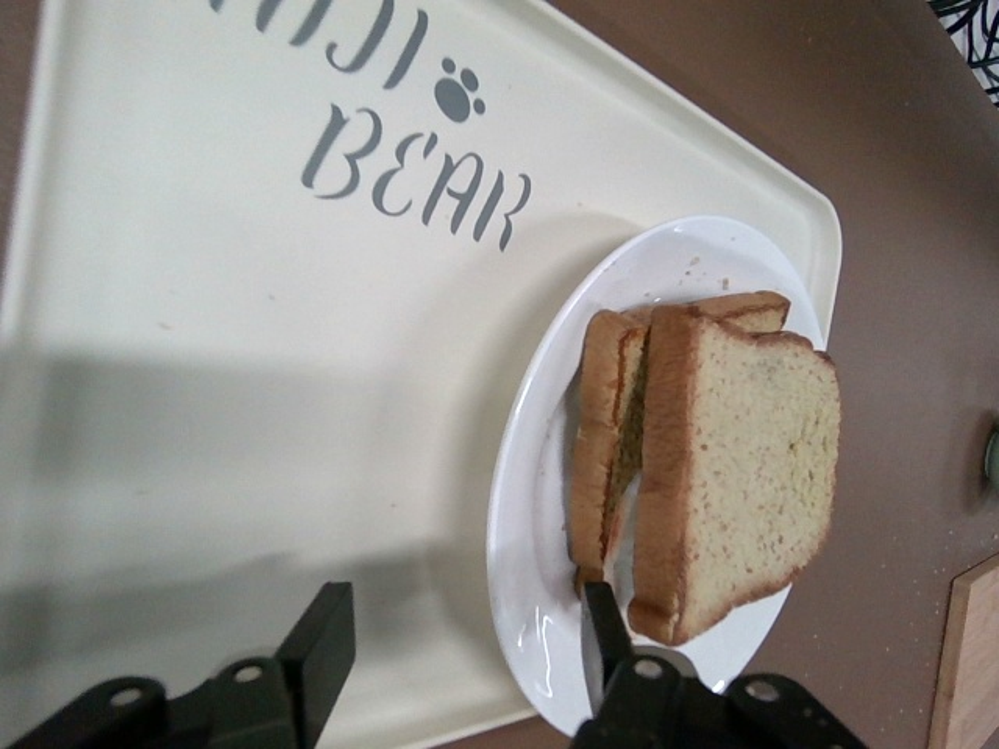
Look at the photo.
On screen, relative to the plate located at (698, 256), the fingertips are lower.
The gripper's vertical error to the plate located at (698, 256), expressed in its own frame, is 105 millimeters up.
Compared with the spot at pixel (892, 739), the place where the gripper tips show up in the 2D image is higher.
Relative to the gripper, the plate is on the right.
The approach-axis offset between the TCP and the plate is 87 millimeters.
